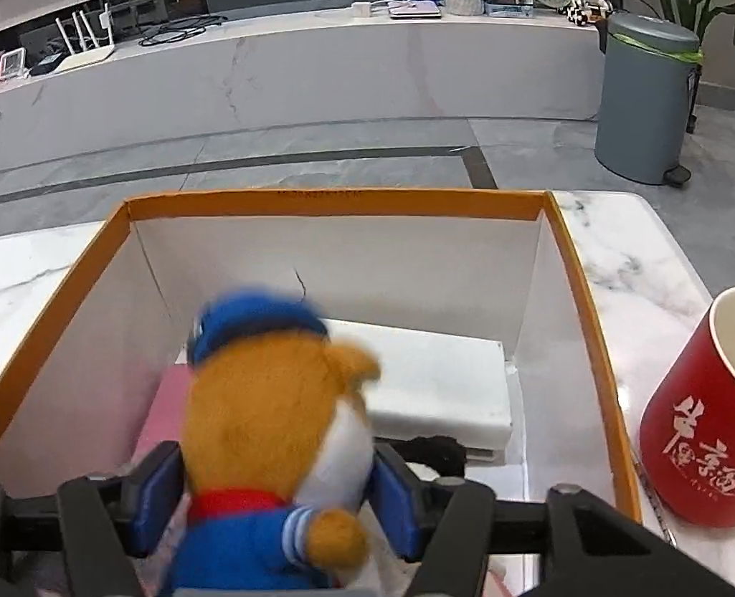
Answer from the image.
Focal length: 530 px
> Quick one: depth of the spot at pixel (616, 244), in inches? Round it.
approximately 15 inches
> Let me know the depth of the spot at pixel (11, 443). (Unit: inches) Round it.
approximately 7 inches
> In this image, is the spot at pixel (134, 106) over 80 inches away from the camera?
no
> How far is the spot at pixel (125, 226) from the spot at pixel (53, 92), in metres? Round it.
approximately 1.54 metres
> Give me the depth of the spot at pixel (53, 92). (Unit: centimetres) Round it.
approximately 139 centimetres
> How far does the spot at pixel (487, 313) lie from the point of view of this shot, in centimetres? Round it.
approximately 27 centimetres
